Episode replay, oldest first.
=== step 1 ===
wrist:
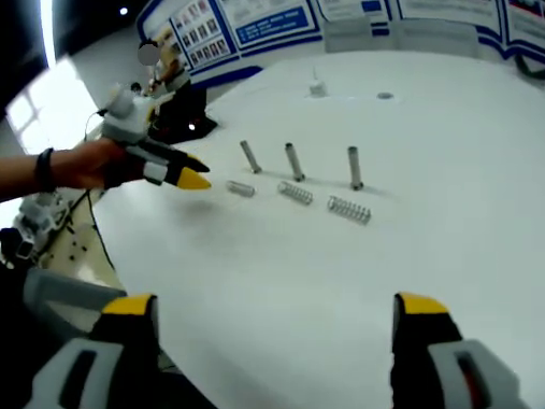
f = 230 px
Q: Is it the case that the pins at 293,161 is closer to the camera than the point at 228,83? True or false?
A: true
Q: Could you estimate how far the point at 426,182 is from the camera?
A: roughly 234 millimetres
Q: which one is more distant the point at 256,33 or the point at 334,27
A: the point at 256,33
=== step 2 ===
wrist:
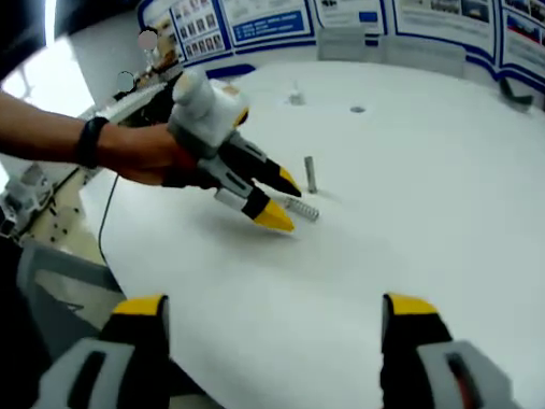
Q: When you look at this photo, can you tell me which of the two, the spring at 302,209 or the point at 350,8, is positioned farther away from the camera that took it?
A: the point at 350,8
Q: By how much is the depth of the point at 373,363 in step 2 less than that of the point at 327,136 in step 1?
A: 222 millimetres
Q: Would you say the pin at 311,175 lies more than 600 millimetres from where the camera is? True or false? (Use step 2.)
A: false
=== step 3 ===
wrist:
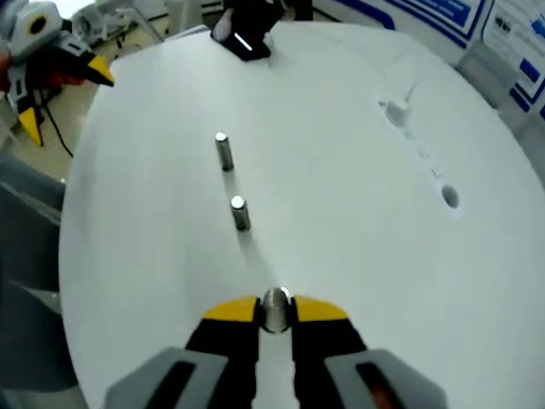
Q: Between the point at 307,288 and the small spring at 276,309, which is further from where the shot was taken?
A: the point at 307,288
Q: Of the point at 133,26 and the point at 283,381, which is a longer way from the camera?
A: the point at 133,26
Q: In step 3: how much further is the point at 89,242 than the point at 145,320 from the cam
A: roughly 32 millimetres
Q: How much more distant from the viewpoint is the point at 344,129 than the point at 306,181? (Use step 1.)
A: roughly 61 millimetres
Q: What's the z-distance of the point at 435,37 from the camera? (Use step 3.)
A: roughly 1228 millimetres
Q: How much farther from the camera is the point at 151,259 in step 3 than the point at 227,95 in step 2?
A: 31 millimetres
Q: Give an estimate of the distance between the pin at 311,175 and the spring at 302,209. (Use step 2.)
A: roughly 48 millimetres
